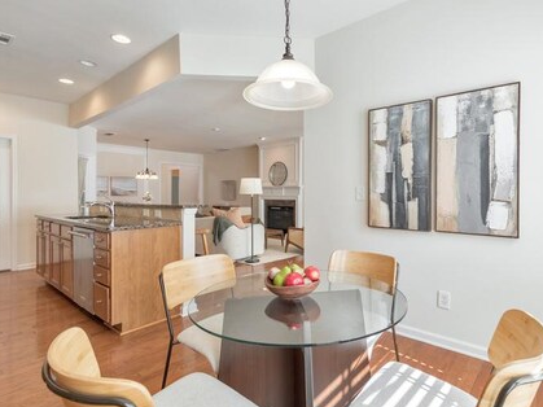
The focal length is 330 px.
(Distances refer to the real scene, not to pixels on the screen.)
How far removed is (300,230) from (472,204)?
4670 millimetres

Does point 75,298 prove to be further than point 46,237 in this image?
No

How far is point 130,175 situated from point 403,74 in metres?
8.75

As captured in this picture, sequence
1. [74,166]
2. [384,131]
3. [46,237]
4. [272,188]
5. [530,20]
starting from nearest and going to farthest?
[530,20]
[384,131]
[46,237]
[74,166]
[272,188]

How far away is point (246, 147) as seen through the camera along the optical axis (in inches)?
373

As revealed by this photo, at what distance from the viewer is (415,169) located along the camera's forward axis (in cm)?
240

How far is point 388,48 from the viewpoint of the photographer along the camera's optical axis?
257 centimetres

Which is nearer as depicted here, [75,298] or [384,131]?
[384,131]

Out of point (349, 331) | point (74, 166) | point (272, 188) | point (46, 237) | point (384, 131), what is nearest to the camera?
point (349, 331)

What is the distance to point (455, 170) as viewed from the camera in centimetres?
217

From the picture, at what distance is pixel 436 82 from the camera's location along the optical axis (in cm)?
230

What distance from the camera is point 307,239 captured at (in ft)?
10.7

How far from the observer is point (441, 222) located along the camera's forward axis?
7.51 feet

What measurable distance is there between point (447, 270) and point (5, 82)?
575 centimetres

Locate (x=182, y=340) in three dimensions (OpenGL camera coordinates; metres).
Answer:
(-0.45, -0.70, -1.79)

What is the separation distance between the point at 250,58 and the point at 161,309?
8.15 ft

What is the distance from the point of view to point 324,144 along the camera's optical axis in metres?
3.06

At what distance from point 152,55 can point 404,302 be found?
3.40 m

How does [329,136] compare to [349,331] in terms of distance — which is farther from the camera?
[329,136]

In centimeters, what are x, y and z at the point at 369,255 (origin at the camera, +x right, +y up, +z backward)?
(68, -35, -217)

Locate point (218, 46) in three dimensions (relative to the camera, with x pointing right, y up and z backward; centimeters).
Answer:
(-46, 146, -306)

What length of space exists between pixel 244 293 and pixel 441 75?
6.70 feet

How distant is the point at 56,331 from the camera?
10.2ft
